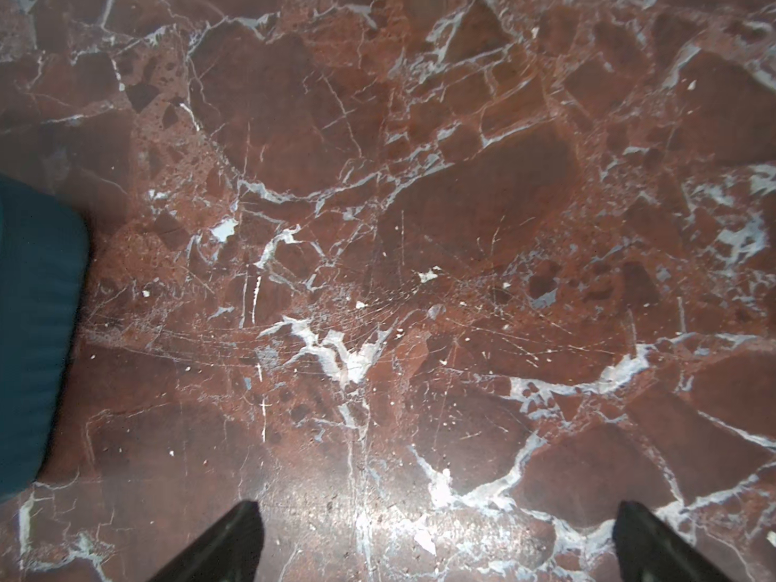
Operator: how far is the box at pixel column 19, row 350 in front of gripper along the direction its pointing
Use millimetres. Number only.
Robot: 137
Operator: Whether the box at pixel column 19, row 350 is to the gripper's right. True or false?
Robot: False
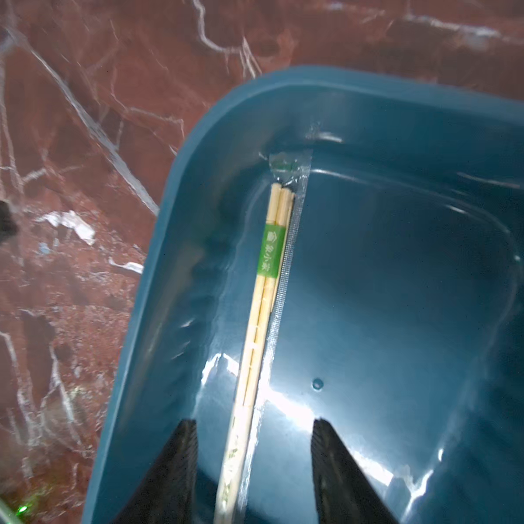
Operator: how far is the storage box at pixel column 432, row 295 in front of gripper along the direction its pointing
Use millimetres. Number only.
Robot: 63
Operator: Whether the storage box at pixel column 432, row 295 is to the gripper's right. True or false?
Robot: True
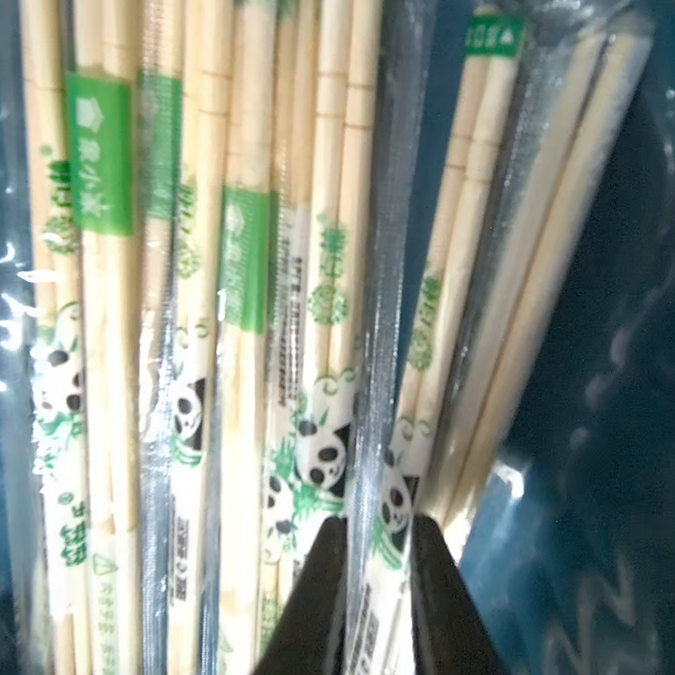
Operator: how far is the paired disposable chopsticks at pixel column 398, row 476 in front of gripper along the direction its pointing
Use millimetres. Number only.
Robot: 6
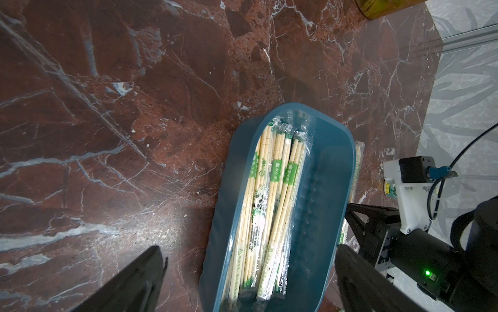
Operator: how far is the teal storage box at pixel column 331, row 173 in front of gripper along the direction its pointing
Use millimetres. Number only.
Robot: 143
